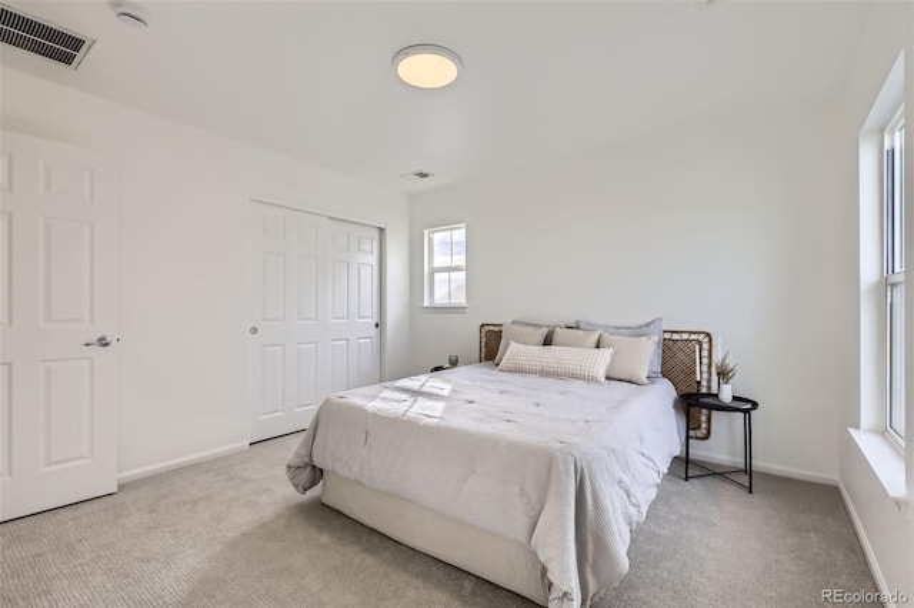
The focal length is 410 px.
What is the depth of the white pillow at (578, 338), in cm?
331.4
